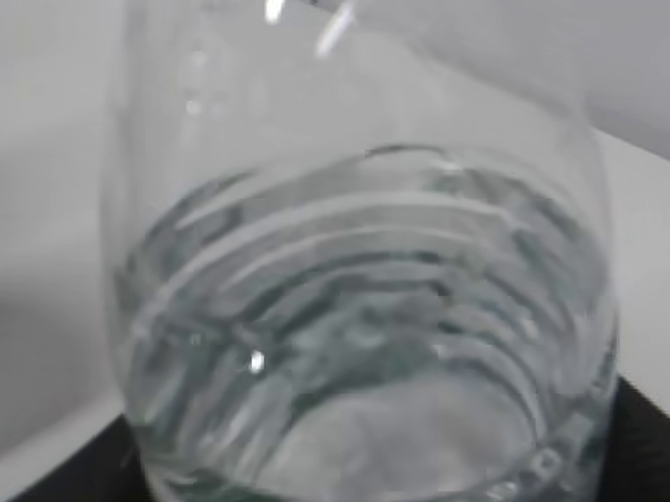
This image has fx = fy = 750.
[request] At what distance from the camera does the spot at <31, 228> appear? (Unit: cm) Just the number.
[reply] 29.6
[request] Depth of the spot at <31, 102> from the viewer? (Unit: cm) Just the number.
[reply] 36.6
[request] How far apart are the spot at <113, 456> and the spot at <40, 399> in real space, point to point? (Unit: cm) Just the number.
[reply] 15.8
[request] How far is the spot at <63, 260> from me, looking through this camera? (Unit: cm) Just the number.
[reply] 28.2
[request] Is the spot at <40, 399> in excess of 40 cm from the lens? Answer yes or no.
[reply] no
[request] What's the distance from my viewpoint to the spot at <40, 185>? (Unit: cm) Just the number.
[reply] 31.7
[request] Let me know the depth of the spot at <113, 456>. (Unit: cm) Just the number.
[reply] 9.1
